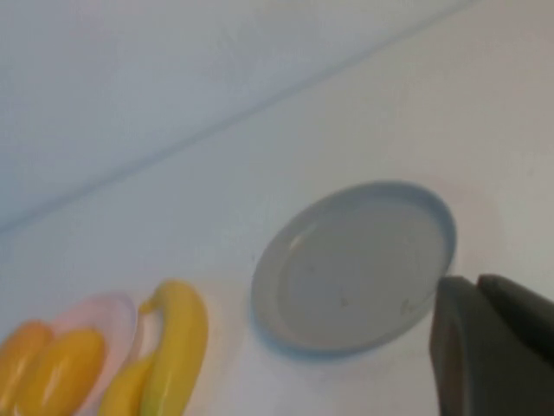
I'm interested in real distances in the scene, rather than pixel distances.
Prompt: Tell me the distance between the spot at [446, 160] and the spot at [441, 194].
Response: 4.9 centimeters

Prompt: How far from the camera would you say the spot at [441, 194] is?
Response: 47.9 centimeters

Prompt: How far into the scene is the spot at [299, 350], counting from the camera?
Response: 42.2 centimeters

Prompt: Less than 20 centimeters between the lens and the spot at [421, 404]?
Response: No

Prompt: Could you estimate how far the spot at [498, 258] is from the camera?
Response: 39.5 centimeters

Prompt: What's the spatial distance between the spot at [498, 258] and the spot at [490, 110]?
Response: 20.2 centimeters

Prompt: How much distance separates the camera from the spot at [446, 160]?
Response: 51.1 centimeters

